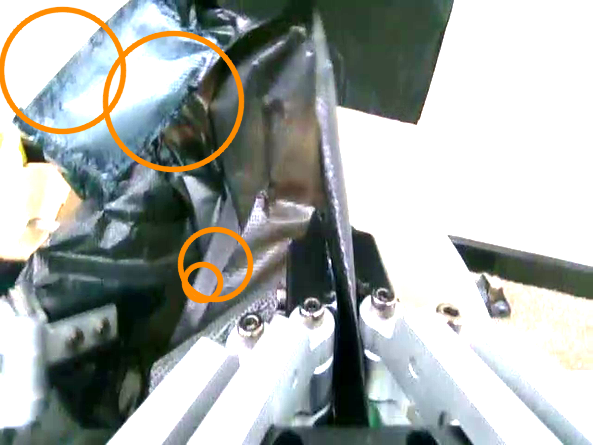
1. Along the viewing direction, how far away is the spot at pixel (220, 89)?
6 inches
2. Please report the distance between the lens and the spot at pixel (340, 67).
12 inches
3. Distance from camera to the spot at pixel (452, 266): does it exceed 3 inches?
yes
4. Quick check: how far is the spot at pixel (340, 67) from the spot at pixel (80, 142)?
9 inches
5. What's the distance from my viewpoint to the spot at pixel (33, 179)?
19 inches
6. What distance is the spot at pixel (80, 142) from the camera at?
6 inches
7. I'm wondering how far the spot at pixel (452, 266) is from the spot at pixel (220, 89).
6 inches
